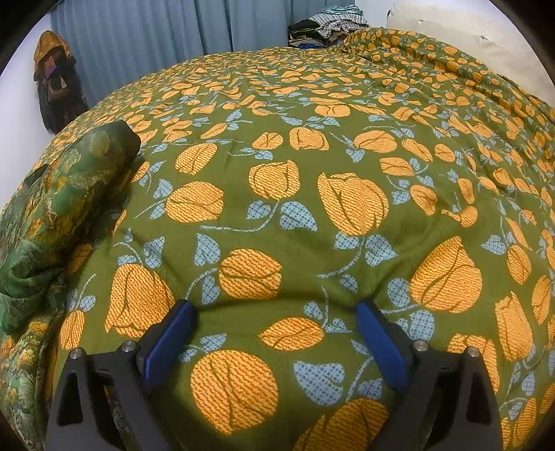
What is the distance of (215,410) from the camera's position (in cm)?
5.9

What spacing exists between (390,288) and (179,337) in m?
0.099

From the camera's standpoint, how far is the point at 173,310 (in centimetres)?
8.5

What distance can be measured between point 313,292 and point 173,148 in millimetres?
177

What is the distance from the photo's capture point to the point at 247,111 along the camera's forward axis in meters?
0.198

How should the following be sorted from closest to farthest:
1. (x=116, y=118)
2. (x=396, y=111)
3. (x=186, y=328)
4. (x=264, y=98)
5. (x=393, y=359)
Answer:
(x=393, y=359)
(x=186, y=328)
(x=396, y=111)
(x=264, y=98)
(x=116, y=118)

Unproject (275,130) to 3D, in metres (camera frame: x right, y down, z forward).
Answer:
(0.001, -0.101, 0.178)

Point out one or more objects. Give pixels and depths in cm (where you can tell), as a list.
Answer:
- cream pillow [450,31]
- bare bedspread [312,166]: 14.3 cm

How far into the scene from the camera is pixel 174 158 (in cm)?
16.2

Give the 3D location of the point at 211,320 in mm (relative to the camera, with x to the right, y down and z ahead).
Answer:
(-29, 37, 90)

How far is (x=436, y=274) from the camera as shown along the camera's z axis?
0.287ft

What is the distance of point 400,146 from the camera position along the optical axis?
0.163 m

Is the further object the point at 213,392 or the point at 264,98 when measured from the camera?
the point at 264,98

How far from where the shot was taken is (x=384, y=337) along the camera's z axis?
6.9cm

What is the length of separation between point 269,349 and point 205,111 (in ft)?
0.986

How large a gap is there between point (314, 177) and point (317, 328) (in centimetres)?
9.4

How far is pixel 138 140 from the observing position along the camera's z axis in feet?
0.552

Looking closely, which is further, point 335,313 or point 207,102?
point 207,102
